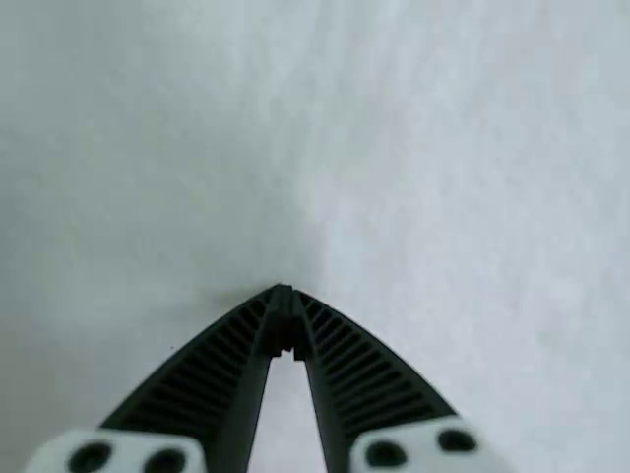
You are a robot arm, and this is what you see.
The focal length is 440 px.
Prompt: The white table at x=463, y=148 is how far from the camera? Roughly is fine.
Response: 5 in

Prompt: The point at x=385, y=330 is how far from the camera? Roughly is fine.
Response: 5 in

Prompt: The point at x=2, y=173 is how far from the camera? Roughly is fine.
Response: 5 in

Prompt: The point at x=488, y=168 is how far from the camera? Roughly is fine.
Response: 5 in

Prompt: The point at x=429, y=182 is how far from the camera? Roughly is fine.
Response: 5 in

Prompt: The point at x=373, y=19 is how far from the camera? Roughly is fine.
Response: 5 in

